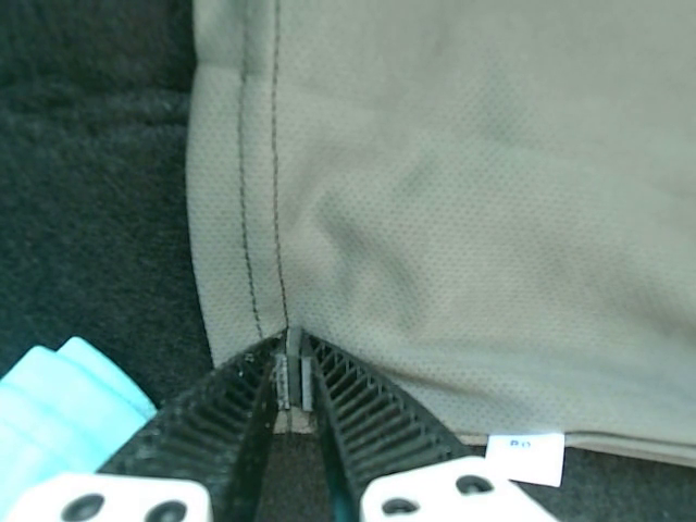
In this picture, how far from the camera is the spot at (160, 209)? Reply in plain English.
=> Maybe 13.2 cm.
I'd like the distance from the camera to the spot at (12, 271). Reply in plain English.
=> Approximately 13.8 cm.
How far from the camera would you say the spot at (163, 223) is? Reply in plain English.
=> Depth: 13.3 cm.
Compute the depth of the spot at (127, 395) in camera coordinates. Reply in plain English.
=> Depth: 13.3 cm.
